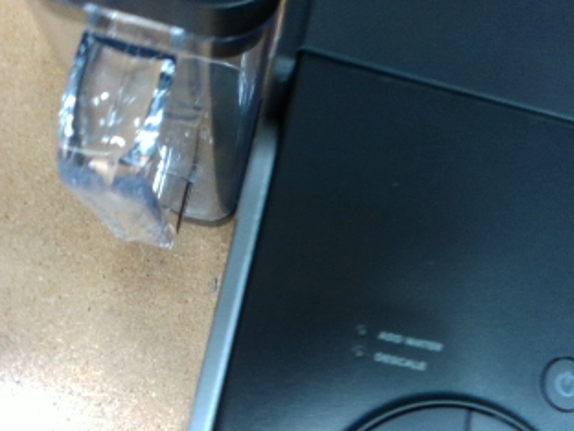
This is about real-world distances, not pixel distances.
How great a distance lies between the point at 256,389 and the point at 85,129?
94 millimetres

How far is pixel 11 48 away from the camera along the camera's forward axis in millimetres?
442

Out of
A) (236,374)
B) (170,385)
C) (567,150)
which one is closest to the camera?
(236,374)

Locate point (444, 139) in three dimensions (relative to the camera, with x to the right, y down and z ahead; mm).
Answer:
(39, -19, 139)

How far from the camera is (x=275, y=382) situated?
0.402ft

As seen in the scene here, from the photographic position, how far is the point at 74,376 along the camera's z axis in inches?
15.89

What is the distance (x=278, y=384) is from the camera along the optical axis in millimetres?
123

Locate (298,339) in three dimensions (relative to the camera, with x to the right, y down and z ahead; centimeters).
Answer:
(0.3, 2.8, 12.5)

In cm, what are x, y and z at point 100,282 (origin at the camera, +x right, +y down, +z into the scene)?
(-13.7, 4.9, 41.8)

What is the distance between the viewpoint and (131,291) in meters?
0.420

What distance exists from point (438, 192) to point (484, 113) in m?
0.025

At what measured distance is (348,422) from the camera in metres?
0.123

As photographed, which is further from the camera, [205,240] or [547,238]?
[205,240]

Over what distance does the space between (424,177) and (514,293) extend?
3.5 cm

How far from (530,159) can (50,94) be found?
392 mm

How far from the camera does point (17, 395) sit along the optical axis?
0.396 meters

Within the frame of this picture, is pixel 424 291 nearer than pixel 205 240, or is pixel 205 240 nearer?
pixel 424 291

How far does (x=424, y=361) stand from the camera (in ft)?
0.419

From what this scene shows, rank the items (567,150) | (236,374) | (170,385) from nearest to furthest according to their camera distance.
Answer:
(236,374) < (567,150) < (170,385)

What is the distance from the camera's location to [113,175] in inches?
6.75

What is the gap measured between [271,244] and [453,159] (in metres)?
0.050

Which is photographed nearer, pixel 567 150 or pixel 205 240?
pixel 567 150

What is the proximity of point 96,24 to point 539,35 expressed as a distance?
12.0 cm
